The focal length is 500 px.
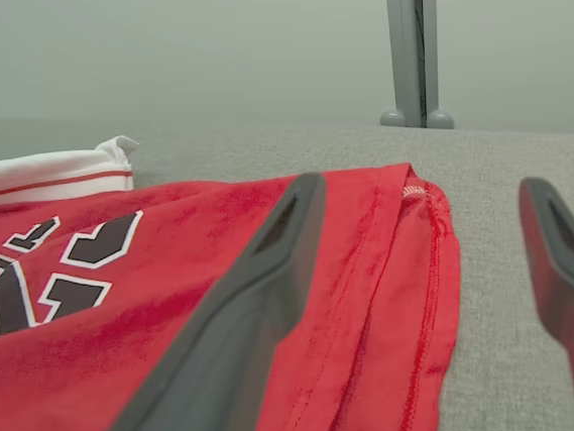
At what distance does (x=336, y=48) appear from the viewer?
0.700 meters

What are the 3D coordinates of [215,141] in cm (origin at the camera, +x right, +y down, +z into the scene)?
(-6.0, -6.5, 45.7)

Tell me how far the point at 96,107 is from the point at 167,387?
3.157 feet

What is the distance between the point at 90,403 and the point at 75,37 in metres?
0.795

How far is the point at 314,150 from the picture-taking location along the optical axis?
1.339ft

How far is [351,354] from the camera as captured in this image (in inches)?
8.60

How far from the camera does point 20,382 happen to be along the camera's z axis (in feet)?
0.768

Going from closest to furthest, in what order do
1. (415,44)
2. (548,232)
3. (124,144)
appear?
(548,232), (124,144), (415,44)

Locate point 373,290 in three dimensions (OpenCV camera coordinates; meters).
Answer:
(0.043, 0.037, 0.248)

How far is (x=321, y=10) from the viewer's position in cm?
67.4

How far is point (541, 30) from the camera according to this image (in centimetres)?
56.5

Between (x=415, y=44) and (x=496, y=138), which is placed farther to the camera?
(x=415, y=44)

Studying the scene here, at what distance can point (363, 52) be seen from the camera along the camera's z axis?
686 mm

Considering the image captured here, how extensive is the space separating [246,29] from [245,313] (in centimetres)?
72.1

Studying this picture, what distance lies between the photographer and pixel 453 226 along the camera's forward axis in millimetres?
286

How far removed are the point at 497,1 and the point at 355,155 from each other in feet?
1.181

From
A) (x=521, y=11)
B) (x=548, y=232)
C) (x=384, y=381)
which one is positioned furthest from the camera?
(x=521, y=11)

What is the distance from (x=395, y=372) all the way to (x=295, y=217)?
136 millimetres

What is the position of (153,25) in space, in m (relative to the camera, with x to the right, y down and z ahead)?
(-0.198, -0.290, 0.802)

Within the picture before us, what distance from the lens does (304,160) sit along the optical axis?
392 millimetres

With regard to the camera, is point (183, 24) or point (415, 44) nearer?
point (415, 44)

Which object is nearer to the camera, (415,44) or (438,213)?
(438,213)

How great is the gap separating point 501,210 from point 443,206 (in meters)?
0.037
